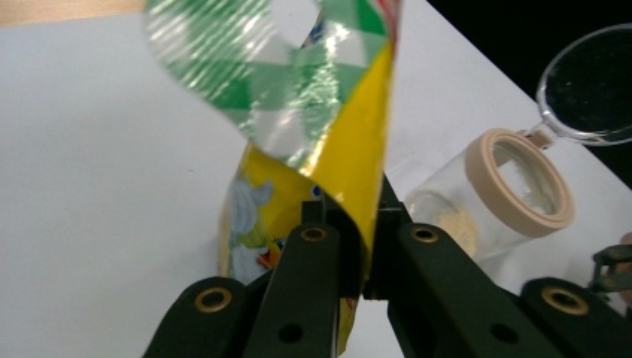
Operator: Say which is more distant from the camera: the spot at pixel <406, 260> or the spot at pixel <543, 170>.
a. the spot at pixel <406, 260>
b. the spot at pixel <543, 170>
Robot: b. the spot at pixel <543, 170>
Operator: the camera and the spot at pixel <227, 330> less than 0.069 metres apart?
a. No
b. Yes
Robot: b. Yes
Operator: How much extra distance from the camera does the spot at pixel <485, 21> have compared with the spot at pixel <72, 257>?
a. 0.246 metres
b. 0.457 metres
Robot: b. 0.457 metres
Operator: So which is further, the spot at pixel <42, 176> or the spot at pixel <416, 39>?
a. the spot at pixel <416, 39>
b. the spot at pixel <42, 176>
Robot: a. the spot at pixel <416, 39>
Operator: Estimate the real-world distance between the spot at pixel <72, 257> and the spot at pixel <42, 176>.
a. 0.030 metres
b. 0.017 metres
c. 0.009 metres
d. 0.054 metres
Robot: d. 0.054 metres
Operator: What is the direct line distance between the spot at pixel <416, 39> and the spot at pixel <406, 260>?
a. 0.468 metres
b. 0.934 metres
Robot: a. 0.468 metres
